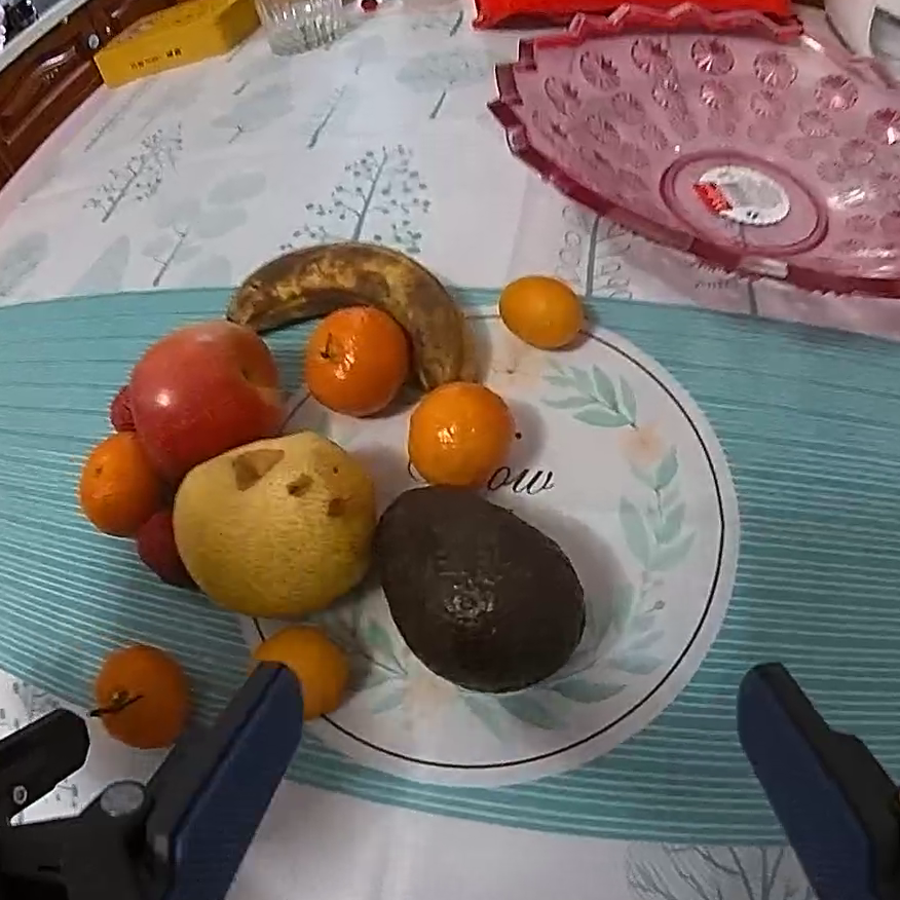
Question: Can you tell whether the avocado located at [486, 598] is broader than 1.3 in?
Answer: yes

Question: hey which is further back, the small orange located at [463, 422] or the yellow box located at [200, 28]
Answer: Looks like the yellow box.

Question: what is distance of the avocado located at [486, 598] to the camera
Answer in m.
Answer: Close to 0.180 m.

